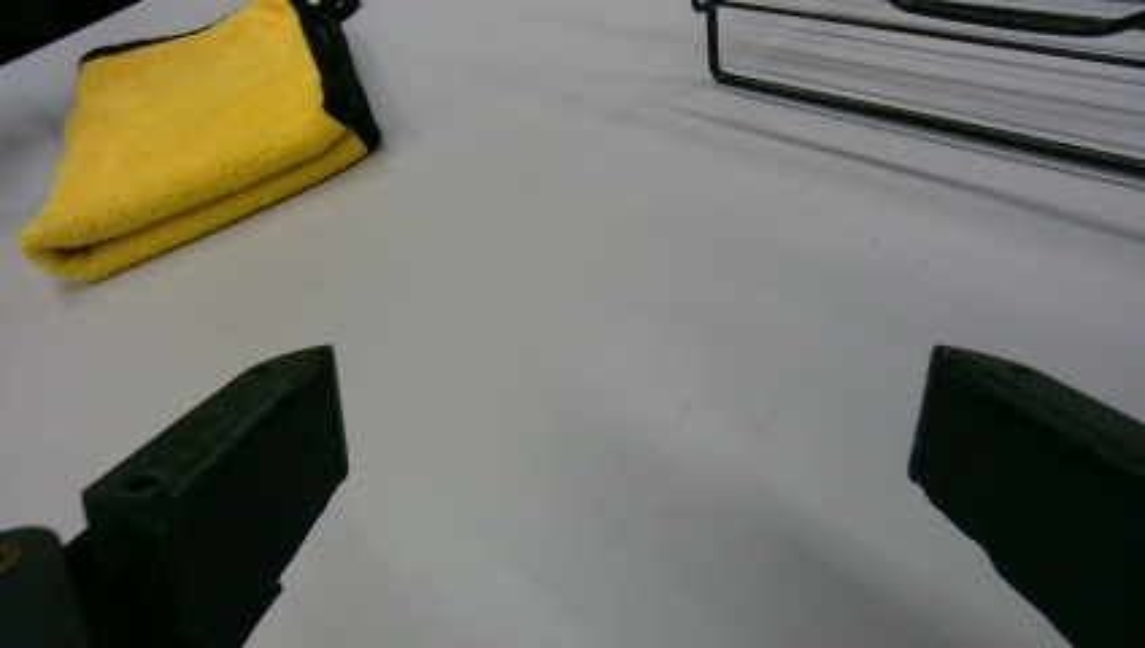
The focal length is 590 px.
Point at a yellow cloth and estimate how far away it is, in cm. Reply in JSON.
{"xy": [190, 139], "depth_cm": 27.6}
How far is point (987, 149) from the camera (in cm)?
19.2
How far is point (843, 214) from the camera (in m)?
0.187
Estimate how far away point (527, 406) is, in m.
0.164
